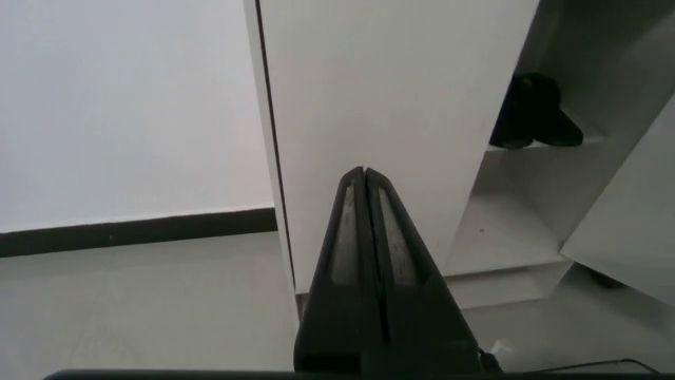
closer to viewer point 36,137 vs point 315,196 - Point 315,196.
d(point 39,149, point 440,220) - 32 in.
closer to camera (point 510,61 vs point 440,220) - Point 510,61.
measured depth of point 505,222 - 30 in.
